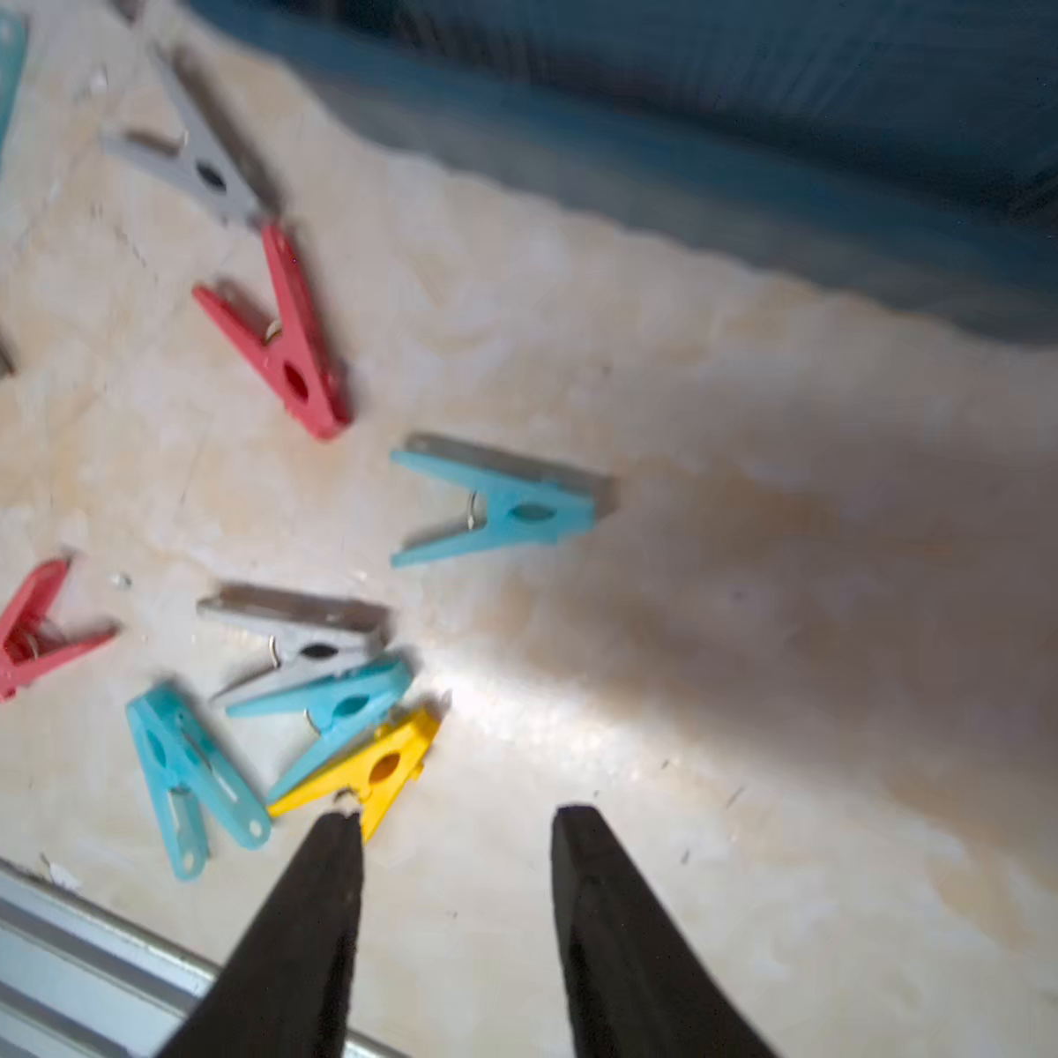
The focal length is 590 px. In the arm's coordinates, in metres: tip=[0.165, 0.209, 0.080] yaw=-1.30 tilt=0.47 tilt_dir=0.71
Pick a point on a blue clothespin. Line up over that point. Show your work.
Blue clothespin: pixel (330, 700)
Going straight down, the gripper lands at: (508, 701)
Offset right in the image ~ -0.050 m
Offset up in the image ~ 0.000 m
Image right, in the arm's axes = (cos(yaw), sin(yaw)) = (cos(-1.30), sin(-1.30)) = (0.267, -0.964)
Image up, in the arm's axes = (-sin(yaw), cos(yaw)) = (0.964, 0.267)
Move = offset right * image right + offset up * image up = -0.050 * (0.267, -0.964) + 0.000 * (0.964, 0.267) = (-0.013, 0.048) m
Target = tip + move = (0.165, 0.209) + (-0.013, 0.048) = (0.152, 0.257) m
Length of the move = sqrt((-0.013)**2 + 0.048**2) = 0.050 m
Lined up before the move (within 0.02 m)? 0.050 >= 0.02, so no
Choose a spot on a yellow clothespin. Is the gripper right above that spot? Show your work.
Yellow clothespin: pixel (376, 766)
Going straight down, the gripper lands at: (508, 701)
Offset right in the image ~ -0.036 m
Offset up in the image ~ -0.018 m
Image right, in the arm's axes = (cos(yaw), sin(yaw)) = (cos(-1.30), sin(-1.30)) = (0.267, -0.964)
Image up, in the arm's axes = (-sin(yaw), cos(yaw)) = (0.964, 0.267)
Move = offset right * image right + offset up * image up = -0.036 * (0.267, -0.964) + (-0.018) * (0.964, 0.267) = (-0.027, 0.030) m
Target = tip + move = (0.165, 0.209) + (-0.027, 0.030) = (0.138, 0.239) m
Length of the move = sqrt((-0.027)**2 + 0.030**2) = 0.040 m
Lined up (within 0.02 m)? 0.040 >= 0.02, so no
